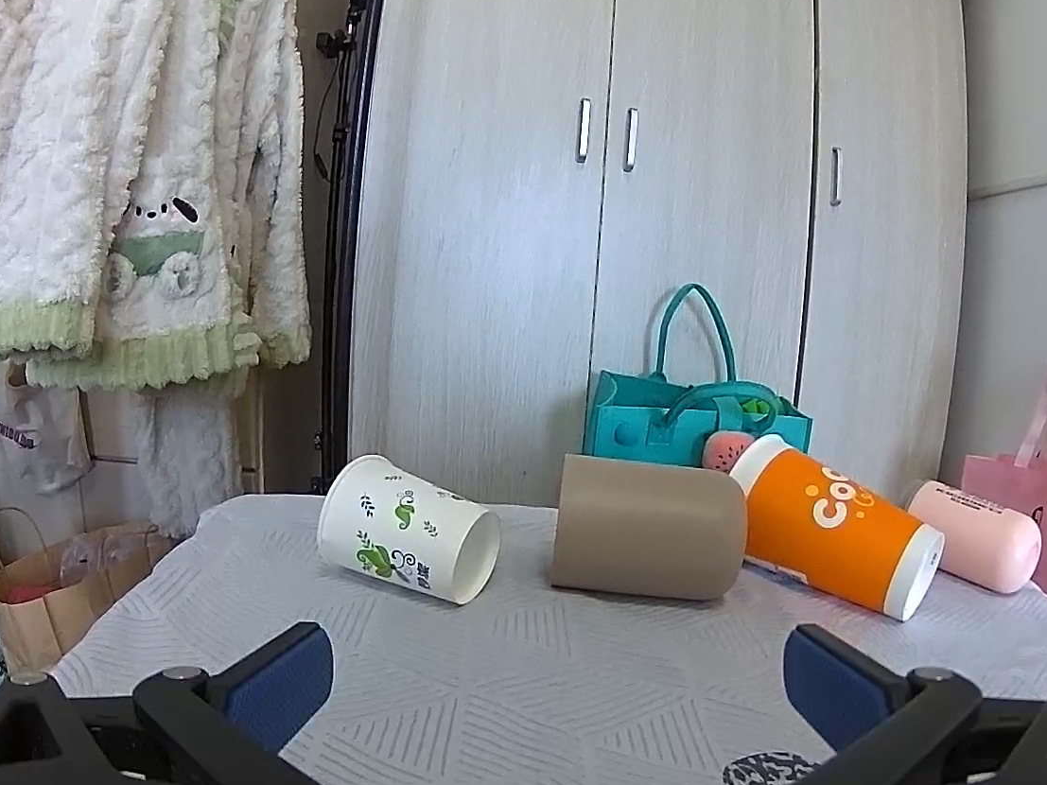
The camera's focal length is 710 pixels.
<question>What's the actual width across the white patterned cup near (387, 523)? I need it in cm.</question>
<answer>5.7 cm</answer>
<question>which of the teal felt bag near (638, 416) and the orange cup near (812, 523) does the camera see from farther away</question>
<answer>the teal felt bag</answer>
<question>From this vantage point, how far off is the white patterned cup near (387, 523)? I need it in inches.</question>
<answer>13.9 in</answer>
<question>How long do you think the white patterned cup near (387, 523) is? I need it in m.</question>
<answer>0.099 m</answer>
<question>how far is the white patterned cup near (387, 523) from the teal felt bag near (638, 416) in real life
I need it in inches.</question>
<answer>21.6 in</answer>
